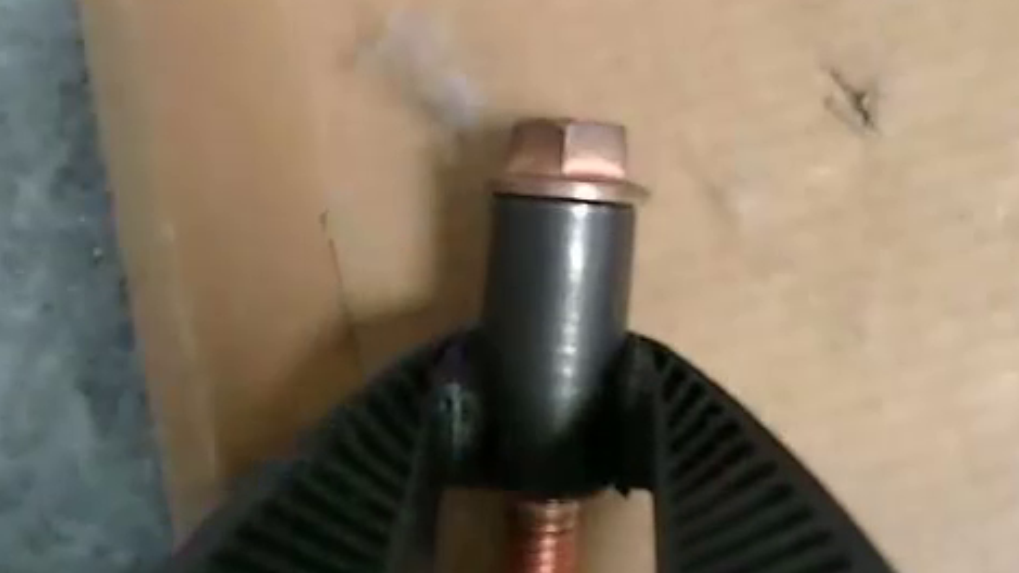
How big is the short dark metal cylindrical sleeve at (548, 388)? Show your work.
Actual size ≈ 3.5 cm
Opposite edges: (539, 495), (565, 201)
Size in pixels = √((565 − 539)² + (495 − 201)²) = 295 px
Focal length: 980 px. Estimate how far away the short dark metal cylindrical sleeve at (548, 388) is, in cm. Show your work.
Depth = focal length × actual size ÷ size in pixels = 980 × 3.5 ÷ 295 = 11.6 cm
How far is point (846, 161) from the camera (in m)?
0.145
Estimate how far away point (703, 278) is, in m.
0.144
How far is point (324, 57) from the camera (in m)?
0.157
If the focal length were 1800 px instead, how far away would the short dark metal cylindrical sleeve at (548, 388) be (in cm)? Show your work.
Depth = focal length × actual size ÷ size in pixels = 1800 × 3.5 ÷ 295 = 21.4 cm
